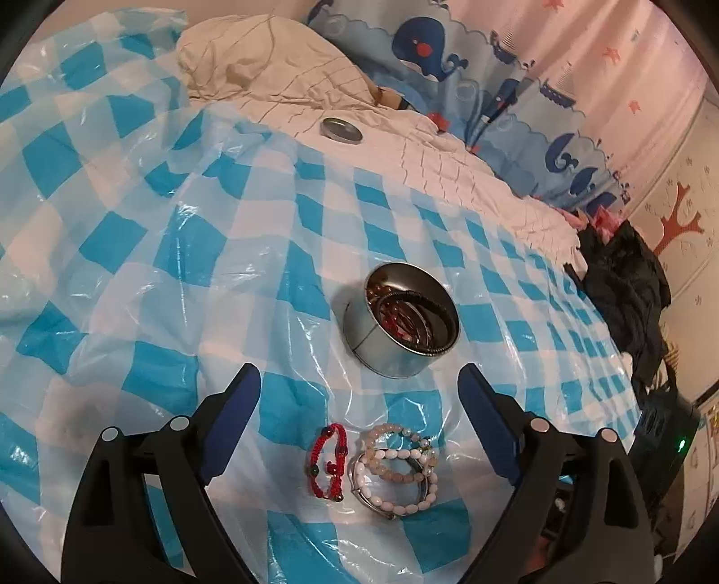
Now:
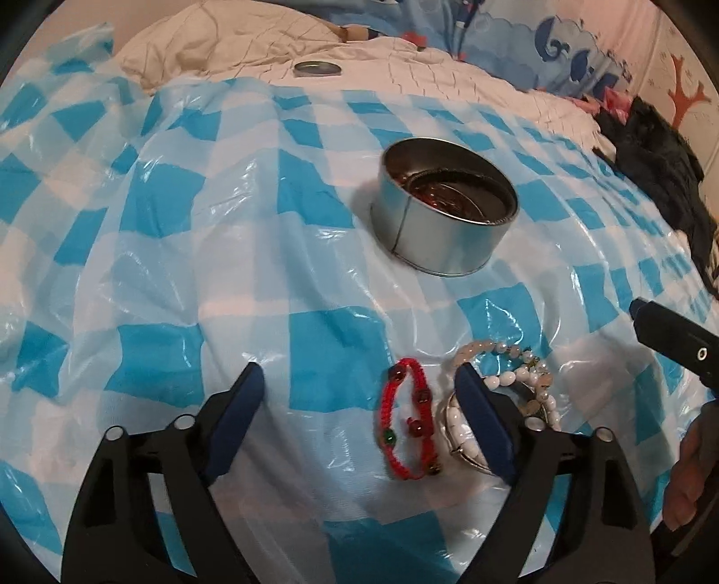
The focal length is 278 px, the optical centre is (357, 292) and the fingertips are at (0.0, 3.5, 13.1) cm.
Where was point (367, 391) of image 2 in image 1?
[305, 438]
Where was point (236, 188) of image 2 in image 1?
[250, 265]
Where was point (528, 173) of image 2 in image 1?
[483, 294]
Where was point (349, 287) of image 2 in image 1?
[311, 366]
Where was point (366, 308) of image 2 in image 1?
[319, 384]
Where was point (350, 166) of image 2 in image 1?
[339, 259]
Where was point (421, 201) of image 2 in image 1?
[383, 326]
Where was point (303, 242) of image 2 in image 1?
[288, 324]
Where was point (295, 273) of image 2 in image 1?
[276, 344]
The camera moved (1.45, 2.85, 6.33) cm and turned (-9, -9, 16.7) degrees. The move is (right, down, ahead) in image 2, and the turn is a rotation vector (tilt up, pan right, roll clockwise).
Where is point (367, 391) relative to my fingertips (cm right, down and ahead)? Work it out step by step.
In image 1: (305, 438)
Lens distortion: too large to triangulate
Estimated depth ≈ 12.5 cm
Right of the camera ≈ 0.5 cm
Down from the camera ≈ 4.7 cm
Offset = (right, down, depth) − fingertips = (0.5, 4.7, 12.5) − (0.0, 3.5, 13.1) = (0.5, 1.2, -0.6) cm
Between the fingers? yes
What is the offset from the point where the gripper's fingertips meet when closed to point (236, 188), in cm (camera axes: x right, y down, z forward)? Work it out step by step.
In image 1: (250, 265)
Lens distortion: too large to triangulate
Estimated depth ≈ 14.9 cm
Right of the camera ≈ -7.3 cm
Down from the camera ≈ -6.3 cm
Offset = (right, down, depth) − fingertips = (-7.3, -6.3, 14.9) − (0.0, 3.5, 13.1) = (-7.3, -9.8, 1.8) cm
Between the fingers? no
